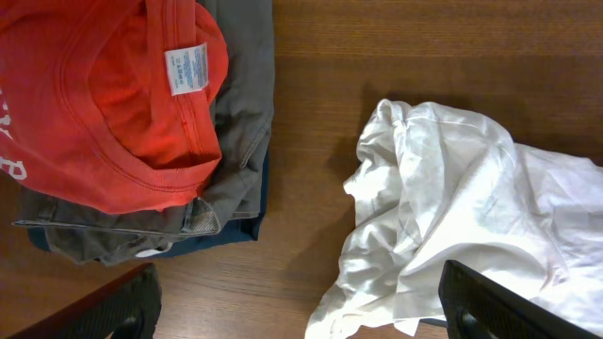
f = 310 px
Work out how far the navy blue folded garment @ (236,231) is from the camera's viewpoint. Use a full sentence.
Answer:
The distance from the camera to the navy blue folded garment @ (236,231) comes out to 0.295 m.
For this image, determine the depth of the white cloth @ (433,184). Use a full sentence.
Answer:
The z-distance from the camera to the white cloth @ (433,184) is 0.264 m.
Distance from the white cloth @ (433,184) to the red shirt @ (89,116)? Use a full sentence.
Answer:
The real-world distance between the red shirt @ (89,116) and the white cloth @ (433,184) is approximately 0.294 m.
